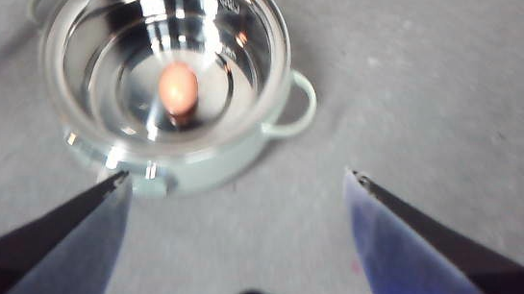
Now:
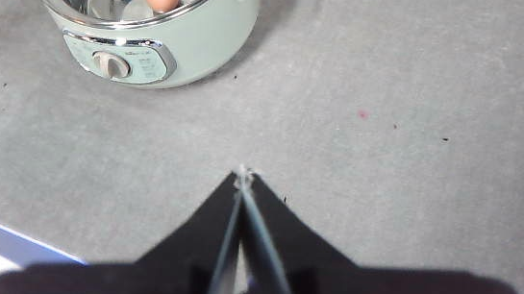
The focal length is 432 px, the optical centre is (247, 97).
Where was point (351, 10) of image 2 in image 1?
[368, 138]
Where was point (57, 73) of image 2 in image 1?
[43, 134]
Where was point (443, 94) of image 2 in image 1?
hidden
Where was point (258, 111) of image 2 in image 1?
[250, 236]
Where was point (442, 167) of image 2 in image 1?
out of view
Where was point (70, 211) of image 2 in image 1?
out of view
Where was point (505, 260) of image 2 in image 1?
out of view
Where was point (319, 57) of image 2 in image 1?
[325, 186]
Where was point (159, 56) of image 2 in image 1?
[163, 182]
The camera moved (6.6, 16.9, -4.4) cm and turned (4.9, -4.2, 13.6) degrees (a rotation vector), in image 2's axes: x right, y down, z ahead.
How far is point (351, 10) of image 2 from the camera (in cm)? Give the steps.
In image 1: (368, 138)
Lens distortion: small
With the camera's turn undone = (368, 138) rotated by (-4.9, 4.2, -13.6) degrees = (415, 142)
Disparity in y = 142 − 10 = 132 px
Pixels from centre = 142 − 97 = 45 px
Depth = (focal length × move down − pixels from centre × move ahead) / disparity = (432 × 16.9 − 45 × (-4.4)) / 132 = (7300.8 − (-198)) / 132 = 7498.8 / 132 = 56.8 cm
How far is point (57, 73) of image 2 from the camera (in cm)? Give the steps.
In image 1: (43, 134)
Lens distortion: small
With the camera's turn undone = (43, 134) rotated by (-4.9, 4.2, -13.6) degrees = (96, 212)
Disparity in y = 212 − 73 = 139 px
Pixels from centre = 212 − 97 = 115 px
Depth = (focal length × move down − pixels from centre × move ahead) / disparity = (432 × 16.9 − 115 × (-4.4)) / 139 = (7300.8 − (-506)) / 139 = 7806.8 / 139 = 56.2 cm
